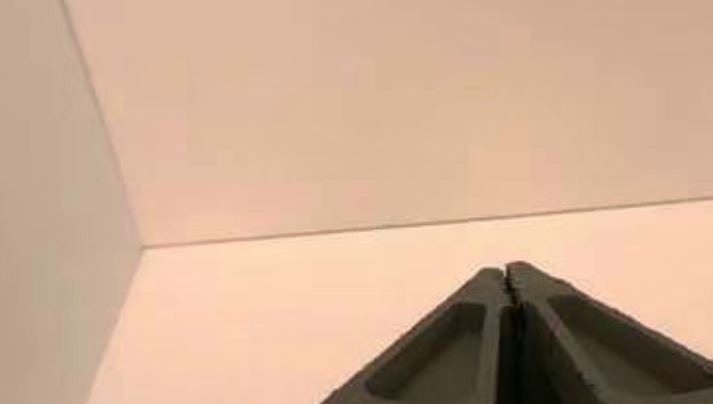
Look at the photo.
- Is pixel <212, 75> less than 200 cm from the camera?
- Yes.
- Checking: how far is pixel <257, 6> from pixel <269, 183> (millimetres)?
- 159 mm.
